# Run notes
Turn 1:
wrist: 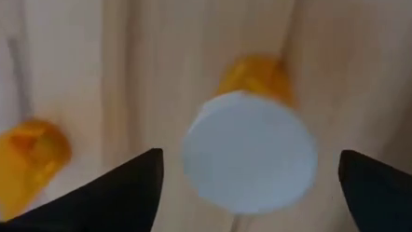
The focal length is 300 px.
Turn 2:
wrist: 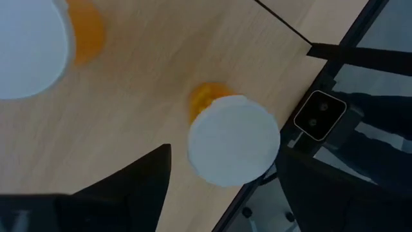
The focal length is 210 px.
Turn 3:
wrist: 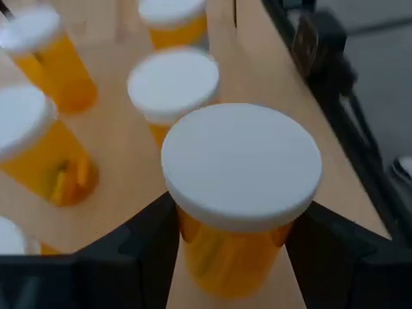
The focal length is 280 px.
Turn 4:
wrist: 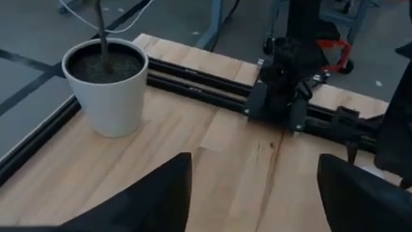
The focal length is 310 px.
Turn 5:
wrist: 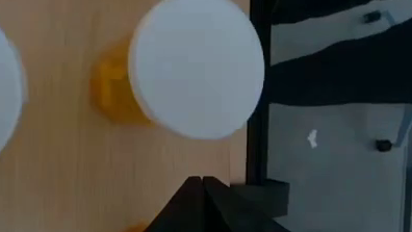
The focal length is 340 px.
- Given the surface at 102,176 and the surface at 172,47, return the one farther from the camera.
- the surface at 102,176
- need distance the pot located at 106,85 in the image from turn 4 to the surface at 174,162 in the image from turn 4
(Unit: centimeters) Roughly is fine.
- 41 centimeters
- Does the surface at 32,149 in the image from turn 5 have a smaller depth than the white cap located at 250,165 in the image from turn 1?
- no
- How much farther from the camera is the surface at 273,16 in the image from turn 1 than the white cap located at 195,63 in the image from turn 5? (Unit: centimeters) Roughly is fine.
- 4 centimeters
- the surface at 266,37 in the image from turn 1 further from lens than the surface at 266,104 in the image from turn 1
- yes
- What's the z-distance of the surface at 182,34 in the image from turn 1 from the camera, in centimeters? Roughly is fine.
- 15 centimeters
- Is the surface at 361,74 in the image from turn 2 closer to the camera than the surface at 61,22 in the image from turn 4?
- yes
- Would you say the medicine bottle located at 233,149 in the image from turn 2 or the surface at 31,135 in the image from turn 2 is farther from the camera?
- the surface at 31,135 in the image from turn 2
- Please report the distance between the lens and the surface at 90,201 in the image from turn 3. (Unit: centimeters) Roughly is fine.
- 18 centimeters
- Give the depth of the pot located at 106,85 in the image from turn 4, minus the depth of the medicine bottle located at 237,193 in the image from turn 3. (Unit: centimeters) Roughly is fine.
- 41 centimeters
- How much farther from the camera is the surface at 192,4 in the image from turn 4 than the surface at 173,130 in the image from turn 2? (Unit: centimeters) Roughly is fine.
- 274 centimeters
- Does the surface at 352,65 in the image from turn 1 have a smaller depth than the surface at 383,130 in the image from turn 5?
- yes
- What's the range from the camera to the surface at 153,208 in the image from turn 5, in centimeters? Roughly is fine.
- 18 centimeters
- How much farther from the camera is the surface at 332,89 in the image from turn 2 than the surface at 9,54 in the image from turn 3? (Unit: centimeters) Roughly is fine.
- 4 centimeters
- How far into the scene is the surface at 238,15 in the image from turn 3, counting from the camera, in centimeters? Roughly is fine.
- 37 centimeters
